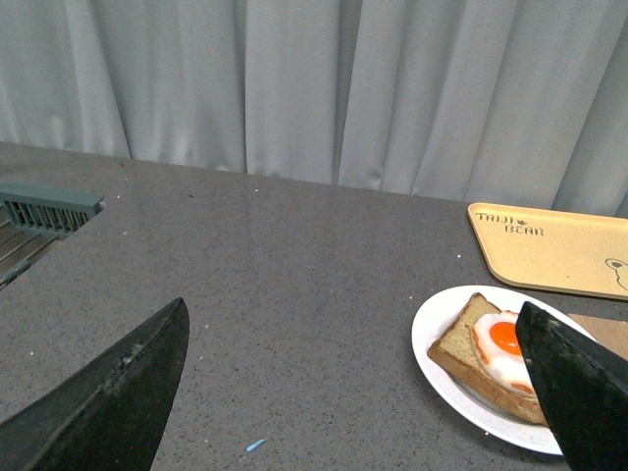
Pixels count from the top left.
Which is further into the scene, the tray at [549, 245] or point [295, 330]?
The tray at [549, 245]
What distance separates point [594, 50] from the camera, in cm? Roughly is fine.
56 centimeters
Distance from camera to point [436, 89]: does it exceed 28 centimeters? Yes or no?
Yes
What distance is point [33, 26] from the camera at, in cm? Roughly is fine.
70 centimeters
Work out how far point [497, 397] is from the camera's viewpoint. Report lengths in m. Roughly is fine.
0.36 meters
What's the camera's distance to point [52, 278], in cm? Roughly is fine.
50 centimeters
